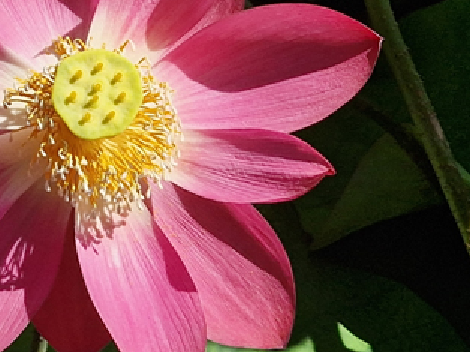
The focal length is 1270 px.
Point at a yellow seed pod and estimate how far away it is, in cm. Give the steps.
Pixel: (96, 93)
Edge pixels: (60, 63), (132, 122)
Span in pixels = √((132 - 60)² + (122 - 63)²) = 93 px
Real span ≈ 3.0 cm
Depth = focal length · real span / span in pixels = 1270 · 3.0 / 93 = 41.0 cm
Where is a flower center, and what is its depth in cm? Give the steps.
Pixel: (98, 131)
Edge pixels: (68, 39), (120, 223)
Span in pixels = √((120 - 68)² + (223 - 39)²) = 191 px
Real span ≈ 6.3 cm
Depth = focal length · real span / span in pixels = 1270 · 6.3 / 191 = 41.9 cm
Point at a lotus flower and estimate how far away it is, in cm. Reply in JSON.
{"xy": [90, 129], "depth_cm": 40.2}
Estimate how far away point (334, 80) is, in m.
0.400
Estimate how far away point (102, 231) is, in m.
0.414
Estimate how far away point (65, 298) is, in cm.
42.0
